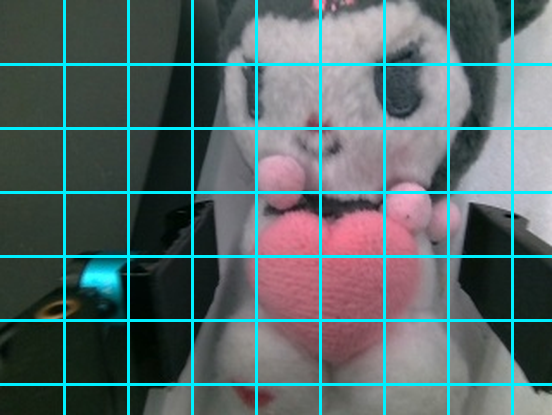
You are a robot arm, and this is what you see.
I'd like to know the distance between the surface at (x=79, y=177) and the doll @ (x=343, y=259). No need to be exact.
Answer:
about 11 centimetres
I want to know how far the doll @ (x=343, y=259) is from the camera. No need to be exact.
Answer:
about 6 centimetres
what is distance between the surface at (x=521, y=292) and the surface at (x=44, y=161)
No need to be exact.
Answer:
about 15 centimetres
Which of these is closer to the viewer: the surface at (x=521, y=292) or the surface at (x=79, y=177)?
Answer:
the surface at (x=521, y=292)
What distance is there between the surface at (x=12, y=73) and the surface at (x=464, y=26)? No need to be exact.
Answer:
about 15 centimetres
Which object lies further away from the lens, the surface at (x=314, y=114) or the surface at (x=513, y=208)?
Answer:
the surface at (x=513, y=208)
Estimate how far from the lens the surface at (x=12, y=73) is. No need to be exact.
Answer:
about 14 centimetres
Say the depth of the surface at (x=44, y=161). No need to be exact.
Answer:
about 13 centimetres
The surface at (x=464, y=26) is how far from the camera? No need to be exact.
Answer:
about 6 centimetres
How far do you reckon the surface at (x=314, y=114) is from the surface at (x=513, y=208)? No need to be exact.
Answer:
about 7 centimetres
